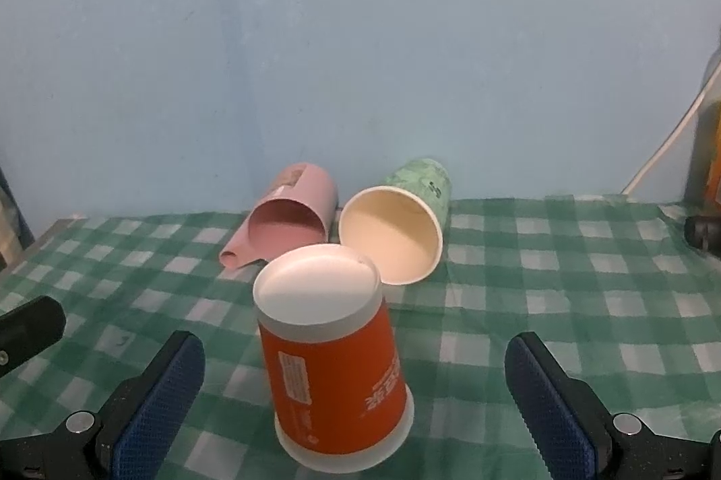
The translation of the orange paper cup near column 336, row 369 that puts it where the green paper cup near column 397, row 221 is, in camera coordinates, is 4.5 cm right, 6.7 cm up and 21.3 cm forward.
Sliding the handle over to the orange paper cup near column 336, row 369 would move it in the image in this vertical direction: down.
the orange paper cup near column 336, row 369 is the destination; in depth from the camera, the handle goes closer
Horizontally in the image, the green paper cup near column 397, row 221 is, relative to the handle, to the right.
